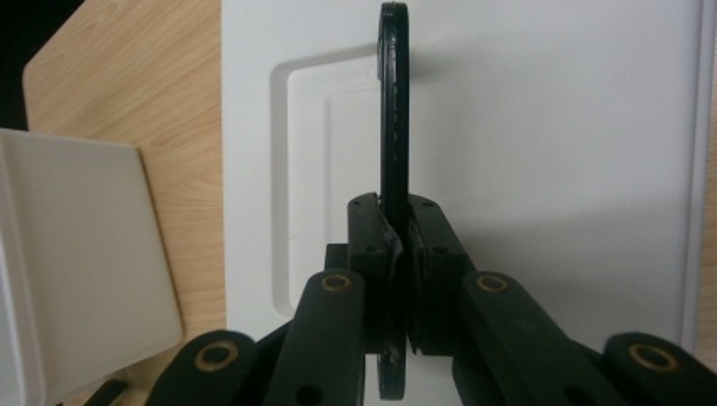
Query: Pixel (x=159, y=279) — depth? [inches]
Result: 14.1
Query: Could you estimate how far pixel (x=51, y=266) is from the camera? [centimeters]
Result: 28.8
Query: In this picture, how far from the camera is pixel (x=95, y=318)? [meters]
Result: 0.301
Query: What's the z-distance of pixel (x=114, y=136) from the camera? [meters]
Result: 0.425
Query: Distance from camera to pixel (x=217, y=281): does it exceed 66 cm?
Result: No
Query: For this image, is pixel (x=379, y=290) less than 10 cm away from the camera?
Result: Yes
